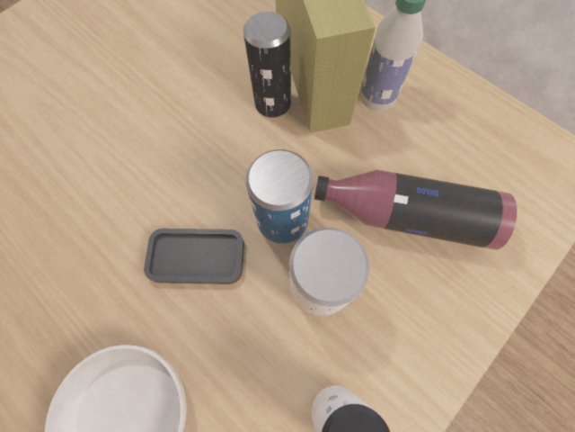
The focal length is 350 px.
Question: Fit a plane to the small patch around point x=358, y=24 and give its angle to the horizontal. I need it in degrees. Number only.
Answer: 0

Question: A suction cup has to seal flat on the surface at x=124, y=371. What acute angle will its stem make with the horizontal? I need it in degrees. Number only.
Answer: 90

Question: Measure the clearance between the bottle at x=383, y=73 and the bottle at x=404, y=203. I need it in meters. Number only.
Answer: 0.118

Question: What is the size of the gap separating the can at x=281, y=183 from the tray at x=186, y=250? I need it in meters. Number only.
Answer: 0.023

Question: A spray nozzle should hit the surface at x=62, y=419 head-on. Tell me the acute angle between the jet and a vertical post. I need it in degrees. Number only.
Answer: 70

